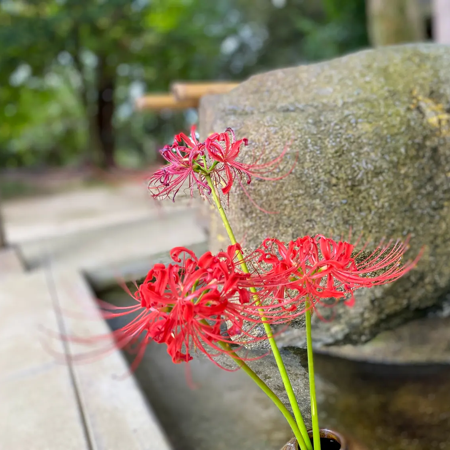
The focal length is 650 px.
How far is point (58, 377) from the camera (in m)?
0.925
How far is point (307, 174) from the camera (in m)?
0.750
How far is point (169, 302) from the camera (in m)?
0.502
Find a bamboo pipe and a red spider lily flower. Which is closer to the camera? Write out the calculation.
Bamboo pipe: pixel (200, 89), depth ≈ 136.7 cm
Red spider lily flower: pixel (193, 309), depth ≈ 50.1 cm
Compare the depths: 50.1 < 136.7
Closer to the camera: red spider lily flower
